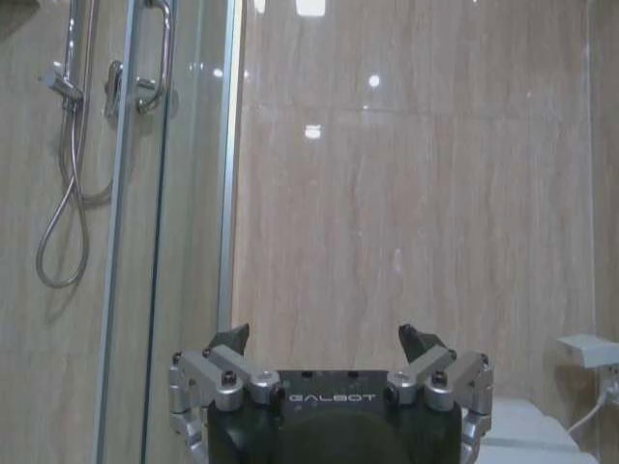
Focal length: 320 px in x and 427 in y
Estimate how far from the lens the point at (56, 198) is. Use a full sentence.
In camera coordinates, the point at (56, 198) has a depth of 93.2 cm.
Can you estimate how far the point at (33, 222) is from the point at (366, 325)? Use a full sentence.
A straight line from the point at (366, 325) to the point at (33, 222) would be 101.1 cm long.
What's the depth of the point at (366, 325) in this frame? Use a full sentence.
Seen from the camera, the point at (366, 325) lies at a depth of 91.6 cm.
